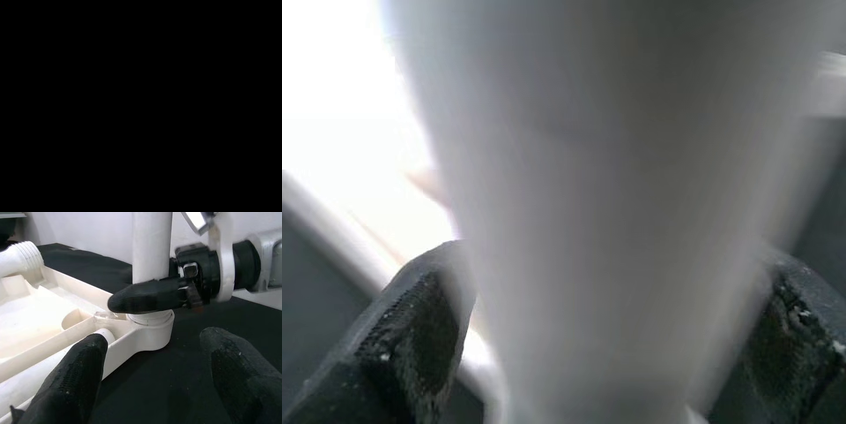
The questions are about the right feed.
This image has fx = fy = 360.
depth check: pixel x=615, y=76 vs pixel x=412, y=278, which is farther pixel x=412, y=278
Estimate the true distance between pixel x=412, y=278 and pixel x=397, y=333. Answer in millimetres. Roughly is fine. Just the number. 12
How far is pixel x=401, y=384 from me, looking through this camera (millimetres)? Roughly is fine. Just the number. 64
